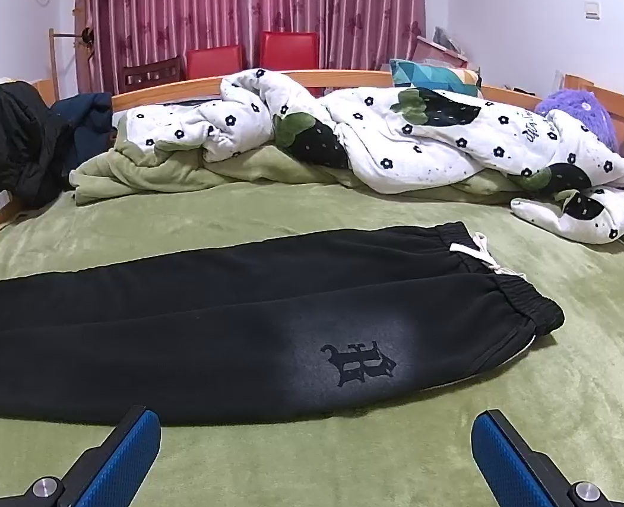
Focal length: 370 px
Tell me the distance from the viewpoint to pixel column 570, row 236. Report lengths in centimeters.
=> Close to 64.2 cm.
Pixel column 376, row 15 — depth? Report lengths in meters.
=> 2.145 m, roughly.
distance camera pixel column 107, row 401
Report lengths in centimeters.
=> I'd estimate 30.0 cm.
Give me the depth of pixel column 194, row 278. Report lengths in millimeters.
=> Approximately 512 mm.
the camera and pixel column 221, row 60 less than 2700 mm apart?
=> Yes
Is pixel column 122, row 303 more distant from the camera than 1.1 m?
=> No
